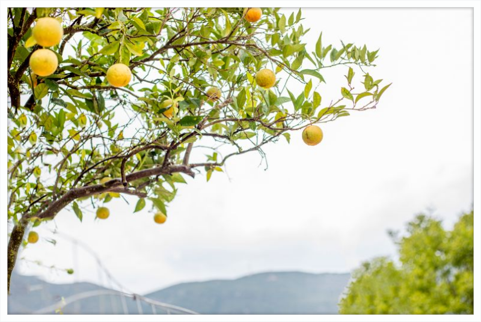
width of the yellow orange fruit at pixel (x=47, y=32)?
a) 0.07 m
b) 0.13 m
c) 0.04 m
a) 0.07 m
Distance of the orange tree at pixel (x=157, y=101) from the lens?
a) 1.97 m
b) 4.26 m
a) 1.97 m
The yellow orange fruit at pixel (x=47, y=32) — depth?
a) 1.06 m
b) 1.67 m
c) 4.13 m
d) 2.62 m
b) 1.67 m
